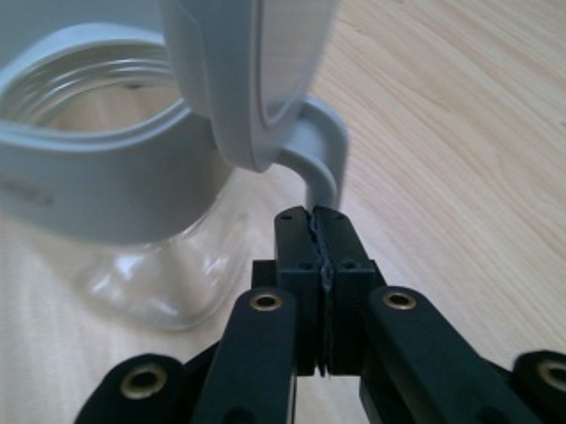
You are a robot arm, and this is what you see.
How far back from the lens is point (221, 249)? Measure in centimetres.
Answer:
About 18.1 cm from the camera.
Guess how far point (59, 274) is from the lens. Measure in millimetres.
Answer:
Close to 168 mm.
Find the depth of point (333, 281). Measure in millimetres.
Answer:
I'd say 79 mm.
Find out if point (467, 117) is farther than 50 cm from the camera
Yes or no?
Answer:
no
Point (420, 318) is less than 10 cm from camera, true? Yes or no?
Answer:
yes
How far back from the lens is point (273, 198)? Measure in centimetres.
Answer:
About 20.1 cm from the camera.
